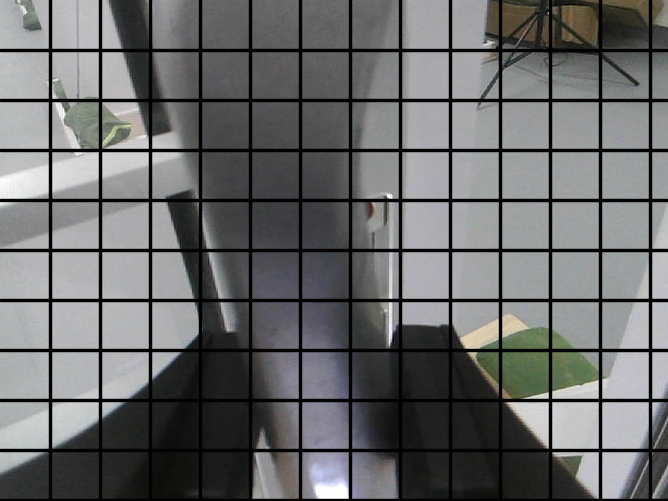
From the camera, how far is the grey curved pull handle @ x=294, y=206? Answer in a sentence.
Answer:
I'd say 7.5 centimetres.
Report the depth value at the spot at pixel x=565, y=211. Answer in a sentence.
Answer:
It's roughly 181.5 centimetres from the lens.
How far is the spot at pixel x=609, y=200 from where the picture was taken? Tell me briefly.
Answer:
Looks like 184.5 centimetres.
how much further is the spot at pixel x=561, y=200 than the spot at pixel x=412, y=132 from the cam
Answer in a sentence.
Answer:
The gap is 165.0 centimetres.
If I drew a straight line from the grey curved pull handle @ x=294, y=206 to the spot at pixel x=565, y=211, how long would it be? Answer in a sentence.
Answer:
That's roughly 190.8 centimetres.
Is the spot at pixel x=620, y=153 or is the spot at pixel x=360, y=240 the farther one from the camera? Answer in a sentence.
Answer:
The spot at pixel x=620, y=153 is further away.
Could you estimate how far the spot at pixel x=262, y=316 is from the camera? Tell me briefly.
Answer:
8.4 centimetres.
